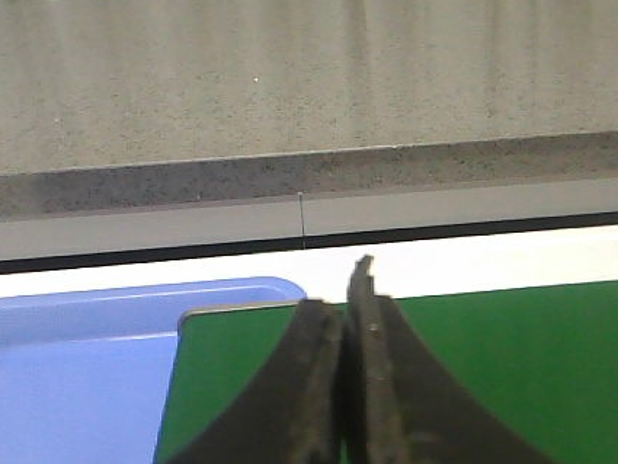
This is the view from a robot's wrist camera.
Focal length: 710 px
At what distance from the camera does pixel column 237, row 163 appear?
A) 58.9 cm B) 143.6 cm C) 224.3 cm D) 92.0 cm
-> A
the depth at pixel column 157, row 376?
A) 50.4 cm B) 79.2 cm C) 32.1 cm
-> A
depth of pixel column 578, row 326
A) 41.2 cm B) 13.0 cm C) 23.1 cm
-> A
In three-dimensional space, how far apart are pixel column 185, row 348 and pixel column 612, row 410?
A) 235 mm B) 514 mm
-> A
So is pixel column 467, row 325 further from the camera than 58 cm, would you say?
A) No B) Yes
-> A
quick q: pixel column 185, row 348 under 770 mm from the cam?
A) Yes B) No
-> A
